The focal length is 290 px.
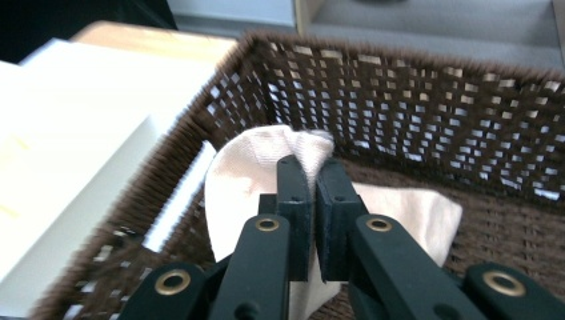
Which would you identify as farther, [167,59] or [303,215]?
[167,59]

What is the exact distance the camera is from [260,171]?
0.415 feet

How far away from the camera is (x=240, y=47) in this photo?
0.710ft

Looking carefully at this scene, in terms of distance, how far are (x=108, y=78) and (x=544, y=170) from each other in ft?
1.717

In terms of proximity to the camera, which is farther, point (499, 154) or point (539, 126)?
point (499, 154)

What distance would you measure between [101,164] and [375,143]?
0.772ft

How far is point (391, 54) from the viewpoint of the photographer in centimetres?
19.4

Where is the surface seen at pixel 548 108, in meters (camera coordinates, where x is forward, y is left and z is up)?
(0.179, -0.166, 0.032)

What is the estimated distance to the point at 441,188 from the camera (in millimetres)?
254

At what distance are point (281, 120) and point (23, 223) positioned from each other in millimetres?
263

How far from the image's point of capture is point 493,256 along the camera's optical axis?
8.51 inches

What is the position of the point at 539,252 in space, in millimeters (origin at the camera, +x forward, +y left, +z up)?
(214, -191, -69)

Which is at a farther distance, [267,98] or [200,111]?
[267,98]

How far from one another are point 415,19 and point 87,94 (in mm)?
1597

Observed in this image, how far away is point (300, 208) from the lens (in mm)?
81

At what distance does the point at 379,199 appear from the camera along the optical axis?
0.756 feet

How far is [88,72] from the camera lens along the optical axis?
44.7cm

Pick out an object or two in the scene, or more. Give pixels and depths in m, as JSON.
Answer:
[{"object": "basket", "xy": [412, 106], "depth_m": 0.221}, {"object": "sock", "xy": [247, 180], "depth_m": 0.124}]
